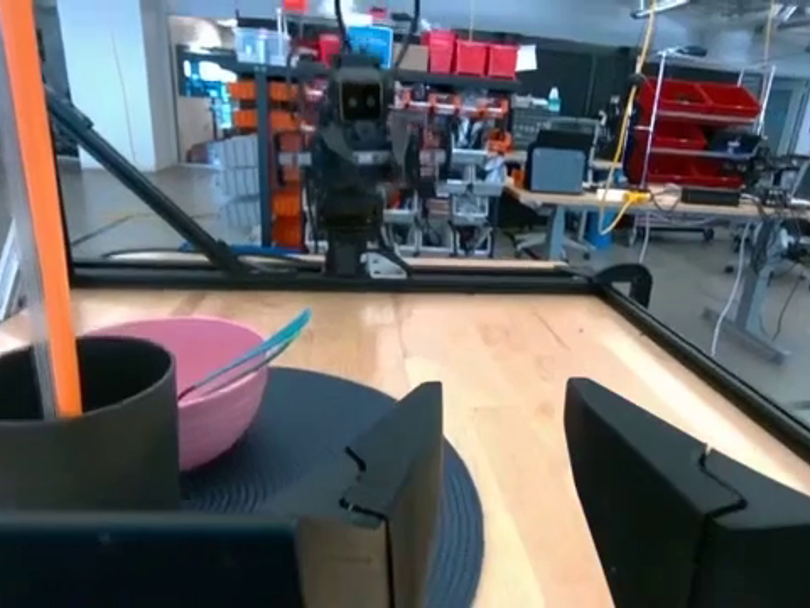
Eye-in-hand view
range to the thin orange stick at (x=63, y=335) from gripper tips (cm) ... 15.3
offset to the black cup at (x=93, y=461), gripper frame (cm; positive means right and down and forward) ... [-14.1, 6.7, 6.9]
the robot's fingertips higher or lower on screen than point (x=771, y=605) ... higher
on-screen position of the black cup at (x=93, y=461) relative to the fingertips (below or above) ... below
